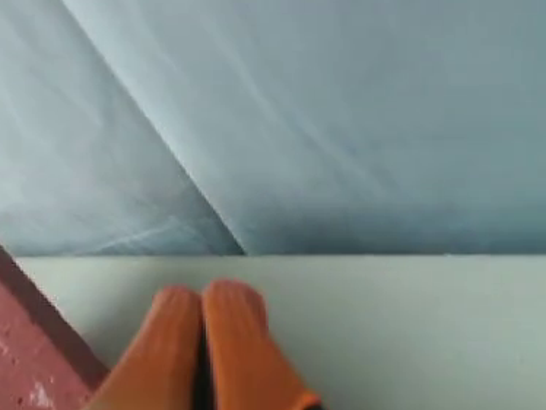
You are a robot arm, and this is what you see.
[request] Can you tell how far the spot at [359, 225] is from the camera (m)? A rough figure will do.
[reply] 0.32
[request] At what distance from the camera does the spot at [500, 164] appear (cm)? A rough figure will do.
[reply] 27
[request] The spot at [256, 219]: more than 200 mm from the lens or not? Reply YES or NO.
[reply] YES.
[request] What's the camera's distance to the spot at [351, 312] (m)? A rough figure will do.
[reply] 0.30
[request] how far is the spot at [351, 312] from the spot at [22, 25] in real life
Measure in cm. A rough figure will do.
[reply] 17
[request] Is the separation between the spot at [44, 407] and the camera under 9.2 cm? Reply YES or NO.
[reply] NO.
